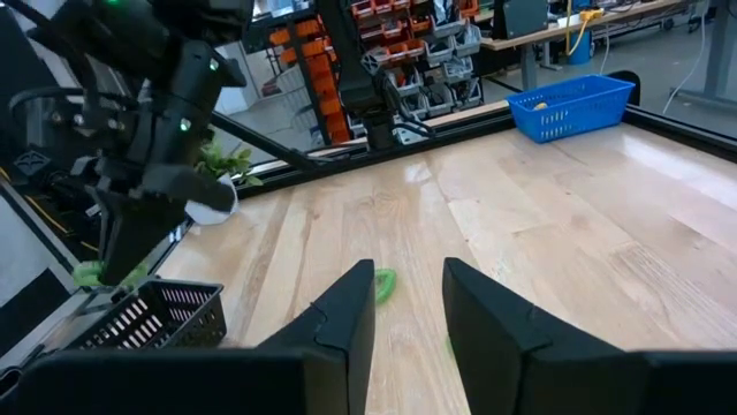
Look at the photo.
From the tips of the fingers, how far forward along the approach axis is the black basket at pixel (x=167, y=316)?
The gripper's remaining advance to be level with the black basket at pixel (x=167, y=316) is 234 millimeters.
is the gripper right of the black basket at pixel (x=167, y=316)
Yep.
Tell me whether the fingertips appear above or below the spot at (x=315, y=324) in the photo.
The fingertips appear above the spot at (x=315, y=324) in the photo.
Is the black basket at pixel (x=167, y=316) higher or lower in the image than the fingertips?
In the image, the black basket at pixel (x=167, y=316) appears lower than the fingertips.
